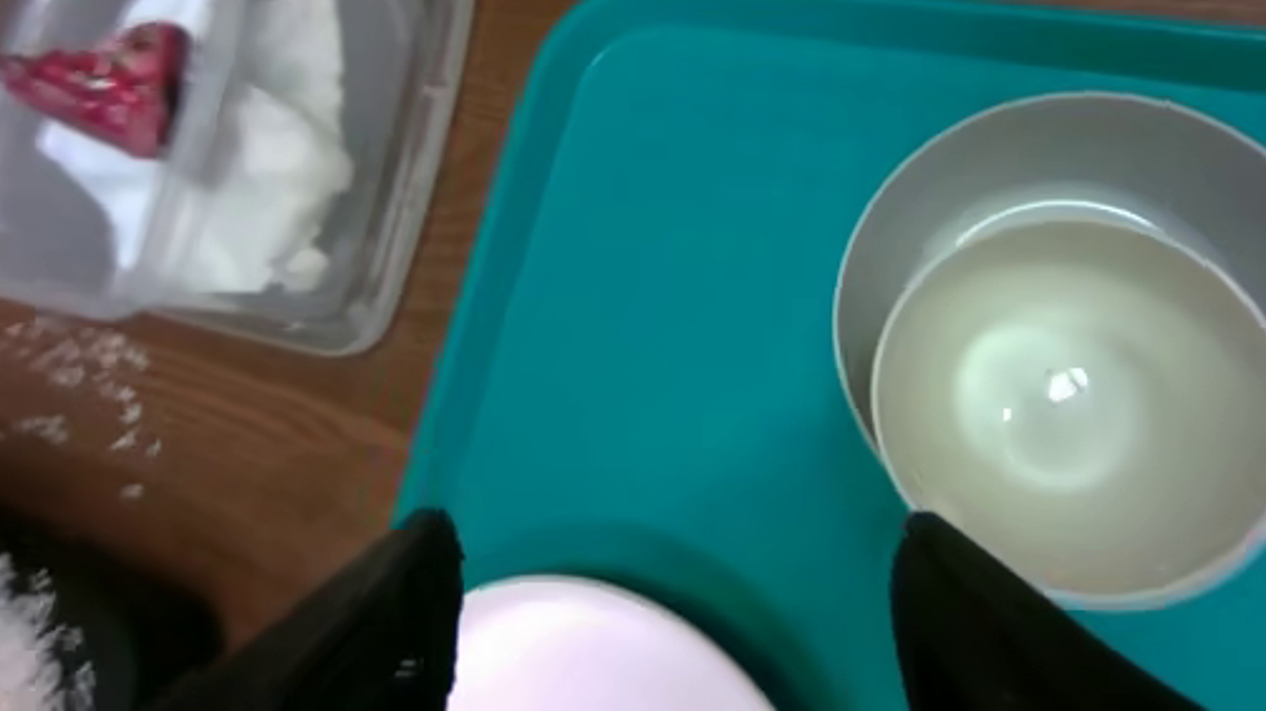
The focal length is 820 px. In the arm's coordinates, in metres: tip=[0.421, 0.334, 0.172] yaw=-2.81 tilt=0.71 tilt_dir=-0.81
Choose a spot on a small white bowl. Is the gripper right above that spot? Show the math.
Small white bowl: at (1073, 409)
Going straight down, the gripper lands at: (867, 474)
Offset right in the picture: about 0.060 m
Offset up in the picture: about 0.021 m
Picture right, in the arm's axes = (cos(yaw), sin(yaw)) = (cos(-2.81), sin(-2.81)) = (-0.946, -0.326)
Picture up, in the arm's axes = (-sin(yaw), cos(yaw)) = (0.326, -0.946)
Move = offset right * picture right + offset up * picture up = 0.060 * (-0.946, -0.326) + 0.021 * (0.326, -0.946) = (-0.050, -0.039) m
Goal = tip + move = (0.421, 0.334) + (-0.050, -0.039) = (0.371, 0.295) m
Distance to move = sqrt((-0.050)^2 + (-0.039)^2) = 0.063 m
Lined up (within 0.02 m)? 0.063 >= 0.02, so no
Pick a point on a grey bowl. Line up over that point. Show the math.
Grey bowl: at (1085, 157)
Going straight down, the gripper lands at: (867, 474)
Offset right in the picture: about 0.066 m
Offset up in the picture: about 0.087 m
Picture right, in the arm's axes = (cos(yaw), sin(yaw)) = (cos(-2.81), sin(-2.81)) = (-0.946, -0.326)
Picture up, in the arm's axes = (-sin(yaw), cos(yaw)) = (0.326, -0.946)
Move = offset right * picture right + offset up * picture up = 0.066 * (-0.946, -0.326) + 0.087 * (0.326, -0.946) = (-0.034, -0.104) m
Goal = tip + move = (0.421, 0.334) + (-0.034, -0.104) = (0.387, 0.230) m
Distance to move = sqrt((-0.034)^2 + (-0.104)^2) = 0.109 m
Lined up already (within 0.02 m)? 0.109 >= 0.02, so no
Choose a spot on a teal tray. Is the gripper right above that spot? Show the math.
Teal tray: at (659, 258)
Going straight down, the gripper lands at: (867, 474)
Offset right in the picture: about -0.071 m
Offset up in the picture: about 0.075 m
Picture right, in the arm's axes = (cos(yaw), sin(yaw)) = (cos(-2.81), sin(-2.81)) = (-0.946, -0.326)
Picture up, in the arm's axes = (-sin(yaw), cos(yaw)) = (0.326, -0.946)
Move = offset right * picture right + offset up * picture up = -0.071 * (-0.946, -0.326) + 0.075 * (0.326, -0.946) = (0.092, -0.048) m
Goal = tip + move = (0.421, 0.334) + (0.092, -0.048) = (0.513, 0.286) m
Distance to move = sqrt(0.092^2 + (-0.048)^2) = 0.104 m
Lined up (within 0.02 m)? 0.104 >= 0.02, so no
